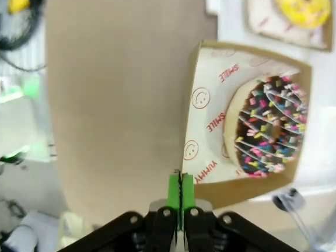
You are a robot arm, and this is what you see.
The photo places the spot at pixel column 4, row 190 at a depth of 152cm.
From the lens, the spot at pixel column 29, row 40 is about 41cm away.
Of the spot at pixel column 250, row 1 and the spot at pixel column 41, row 45, the one sitting further away is the spot at pixel column 41, row 45.
